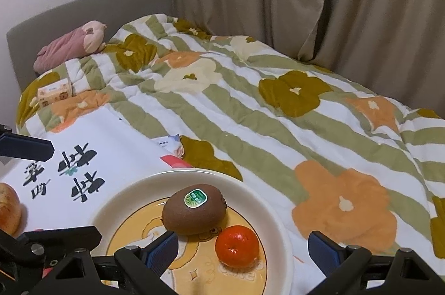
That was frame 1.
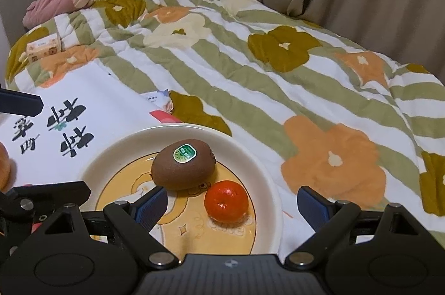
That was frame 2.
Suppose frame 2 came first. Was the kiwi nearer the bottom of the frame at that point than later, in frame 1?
no
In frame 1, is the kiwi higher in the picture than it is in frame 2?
no
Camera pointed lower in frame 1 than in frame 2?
no
